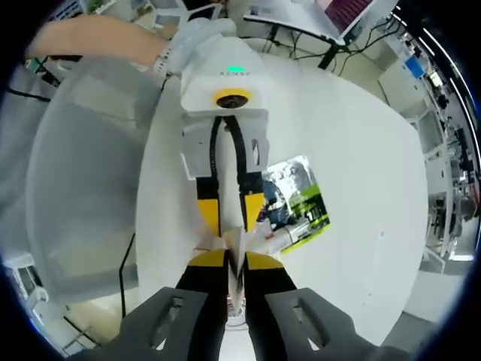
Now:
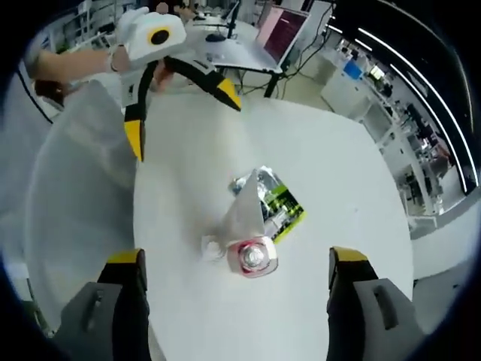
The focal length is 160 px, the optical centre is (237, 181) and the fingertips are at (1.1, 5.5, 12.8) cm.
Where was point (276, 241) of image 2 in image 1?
[286, 252]
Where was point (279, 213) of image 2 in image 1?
[300, 224]
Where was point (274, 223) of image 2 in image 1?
[290, 236]
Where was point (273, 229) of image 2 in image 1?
[287, 241]
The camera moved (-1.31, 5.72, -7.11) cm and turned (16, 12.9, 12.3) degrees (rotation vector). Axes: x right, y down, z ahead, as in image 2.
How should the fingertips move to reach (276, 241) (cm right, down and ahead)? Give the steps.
Match in image 1: (286, 252)
Lens distortion: small
Corrected for the turn = (286, 252) rotated by (-16, -12.9, -12.3) degrees = (274, 297)
Shift in y = 297 - 241 = 56 px
Pixels from centre = 297 - 181 = 116 px
Depth = (focal length * move down - pixels from centre * move ahead) / shift = (160 * 5.72 - 116 * (-7.11)) / 56 = (915.2 - (-824.76)) / 56 = 1739.96 / 56 = 31.1 cm
Right of the camera ~ 8.0 cm
Down from the camera ~ 12.7 cm
From the fingertips = (right, down, depth) - fingertips = (8.0, 12.7, 31.1) - (1.1, 5.5, 12.8) = (6.9, 7.2, 18.3) cm
Would closing now pinch that exact spot? no
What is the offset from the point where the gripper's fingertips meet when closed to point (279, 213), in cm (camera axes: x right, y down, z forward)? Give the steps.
Match in image 1: (300, 224)
Lens distortion: small
Corrected for the turn = (300, 224) rotated by (-16, -12.9, -12.3) degrees = (278, 260)
Shift in y = 260 - 213 = 47 px
Pixels from centre = 260 - 181 = 79 px
Depth = (focal length * move down - pixels from centre * move ahead) / shift = (160 * 5.72 - 79 * (-7.11)) / 47 = (915.2 - (-561.69)) / 47 = 1476.89 / 47 = 31.4 cm
Right of the camera ~ 8.5 cm
Down from the camera ~ 6.5 cm
From the fingertips = (right, down, depth) - fingertips = (8.5, 6.5, 31.4) - (1.1, 5.5, 12.8) = (7.4, 1.0, 18.6) cm
Would closing now pinch that exact spot? no
